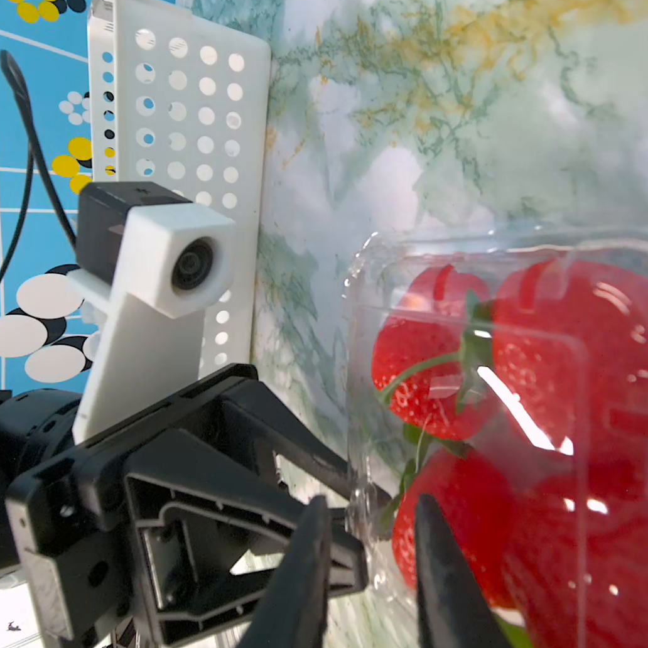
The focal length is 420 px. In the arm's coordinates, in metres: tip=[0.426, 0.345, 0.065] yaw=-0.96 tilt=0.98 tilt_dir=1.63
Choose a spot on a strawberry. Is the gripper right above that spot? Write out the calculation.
Strawberry: at (426, 348)
Spot straight below the gripper: (503, 455)
Error right in the picture ~ 0.000 m
Error up in the picture ~ 0.034 m
Picture right, in the arm's axes = (cos(yaw), sin(yaw)) = (cos(-0.96), sin(-0.96)) = (0.574, -0.819)
Picture up, in the arm's axes = (-sin(yaw), cos(yaw)) = (0.819, 0.574)
Move = error right * picture right + error up * picture up = 0.000 * (0.574, -0.819) + 0.034 * (0.819, 0.574) = (0.028, 0.020) m
Target = tip + move = (0.426, 0.345) + (0.028, 0.020) = (0.454, 0.365) m
Length of the move = sqrt(0.028**2 + 0.020**2) = 0.034 m
Lined up (within 0.02 m)? 0.034 >= 0.02, so no
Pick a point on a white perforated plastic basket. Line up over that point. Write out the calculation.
White perforated plastic basket: at (179, 73)
Spot straight below the gripper: (503, 455)
Error right in the picture ~ -0.169 m
Error up in the picture ~ 0.153 m
Picture right, in the arm's axes = (cos(yaw), sin(yaw)) = (cos(-0.96), sin(-0.96)) = (0.574, -0.819)
Picture up, in the arm's axes = (-sin(yaw), cos(yaw)) = (0.819, 0.574)
Move = error right * picture right + error up * picture up = -0.169 * (0.574, -0.819) + 0.153 * (0.819, 0.574) = (0.028, 0.226) m
Target = tip + move = (0.426, 0.345) + (0.028, 0.226) = (0.454, 0.571) m
Length of the move = sqrt(0.028**2 + 0.226**2) = 0.228 m
Lined up before the move (within 0.02 m)? 0.228 >= 0.02, so no
